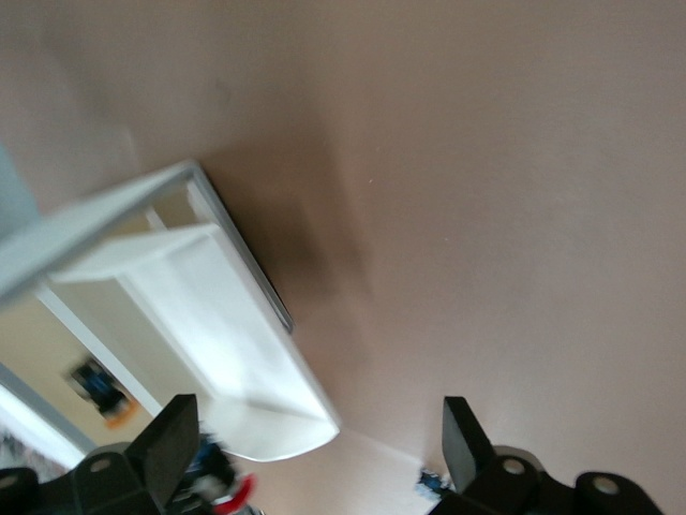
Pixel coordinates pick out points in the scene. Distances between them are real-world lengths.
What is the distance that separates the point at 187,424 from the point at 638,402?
463 millimetres

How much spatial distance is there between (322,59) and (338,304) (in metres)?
0.300

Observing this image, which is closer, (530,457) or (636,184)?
(530,457)

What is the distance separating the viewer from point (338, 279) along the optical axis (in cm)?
52.2

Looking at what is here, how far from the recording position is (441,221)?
1.330ft

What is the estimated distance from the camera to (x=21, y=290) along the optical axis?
34.4 centimetres

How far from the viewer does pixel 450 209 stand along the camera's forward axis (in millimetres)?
392

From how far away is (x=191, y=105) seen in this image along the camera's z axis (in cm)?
46.2

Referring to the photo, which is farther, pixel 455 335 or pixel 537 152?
pixel 455 335

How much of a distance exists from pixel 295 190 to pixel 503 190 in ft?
0.728

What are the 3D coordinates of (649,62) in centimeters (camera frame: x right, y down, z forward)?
(19.5, -12.8, 26.5)

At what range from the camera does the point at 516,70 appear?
30.1 cm

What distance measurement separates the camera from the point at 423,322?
19.61 inches

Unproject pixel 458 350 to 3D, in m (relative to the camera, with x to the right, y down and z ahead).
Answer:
(0.135, 0.106, 0.500)

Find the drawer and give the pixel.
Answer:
[230,333]

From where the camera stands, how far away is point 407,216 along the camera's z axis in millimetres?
419

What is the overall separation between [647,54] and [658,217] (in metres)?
0.120

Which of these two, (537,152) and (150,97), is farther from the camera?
(150,97)
